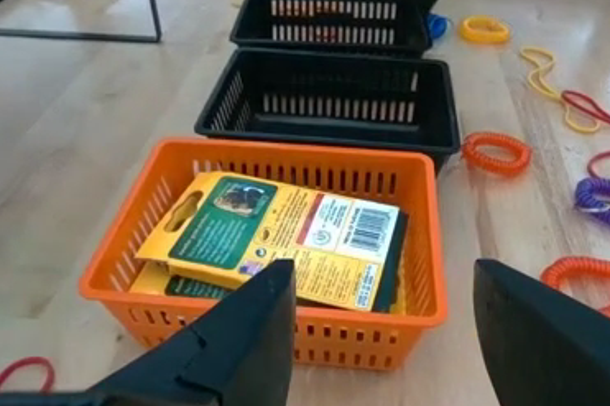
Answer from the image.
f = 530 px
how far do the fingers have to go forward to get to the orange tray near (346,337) 96 millimeters
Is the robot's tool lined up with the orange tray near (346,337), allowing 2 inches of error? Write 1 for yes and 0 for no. 0
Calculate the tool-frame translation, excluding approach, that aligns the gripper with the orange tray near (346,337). left 5 millimeters, down 84 millimeters
